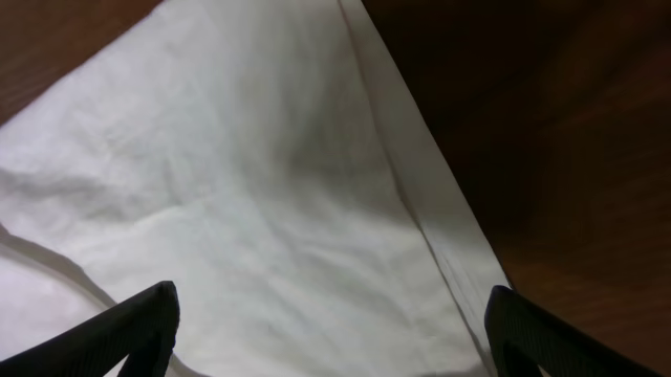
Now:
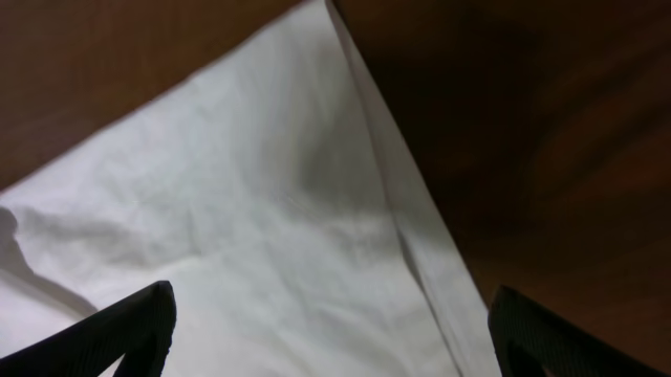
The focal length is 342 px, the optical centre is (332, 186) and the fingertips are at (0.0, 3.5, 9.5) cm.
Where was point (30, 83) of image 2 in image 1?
out of view
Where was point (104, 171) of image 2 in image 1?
[71, 121]
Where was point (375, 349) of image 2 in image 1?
[371, 292]
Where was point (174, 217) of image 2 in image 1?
[151, 167]
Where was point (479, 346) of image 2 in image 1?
[481, 283]
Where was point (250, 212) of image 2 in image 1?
[232, 157]
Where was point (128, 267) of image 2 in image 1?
[106, 222]
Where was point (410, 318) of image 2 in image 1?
[407, 259]
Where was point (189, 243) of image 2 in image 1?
[168, 193]
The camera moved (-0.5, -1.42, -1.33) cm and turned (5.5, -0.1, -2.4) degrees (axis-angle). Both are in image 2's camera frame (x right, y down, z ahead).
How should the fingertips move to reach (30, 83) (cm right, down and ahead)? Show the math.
In image 1: out of view, so can't triangulate
Depth by eye ≈ 21.4 cm
Right of the camera ≈ -19.1 cm
Down from the camera ≈ -6.6 cm
From the fingertips = (right, down, depth) - fingertips = (-19.1, -6.6, 21.4) - (0.0, 3.5, 9.5) = (-19.1, -10.1, 11.9) cm
Is that point where the fingertips would close? no
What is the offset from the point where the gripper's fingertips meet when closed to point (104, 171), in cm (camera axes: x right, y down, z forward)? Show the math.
In image 1: (71, 121)
Lens distortion: small
With the camera's turn undone = (71, 121) rotated by (-5.5, 0.1, 2.4) degrees = (78, 144)
Shift in y = 144 - 171 = -27 px
Pixels from centre = 144 - 186 = -42 px
Depth = (focal length · move down - pixels from centre · move ahead) / shift = (342 · (-1.42) - (-42) · (-1.33)) / (-27) = (-485.64 - 55.86) / (-27) = -541.5 / (-27) = 20.1 cm
Right of the camera ≈ -13.6 cm
Down from the camera ≈ -0.9 cm
From the fingertips = (right, down, depth) - fingertips = (-13.6, -0.9, 20.1) - (0.0, 3.5, 9.5) = (-13.6, -4.4, 10.6) cm
Is that point where the fingertips would close? no
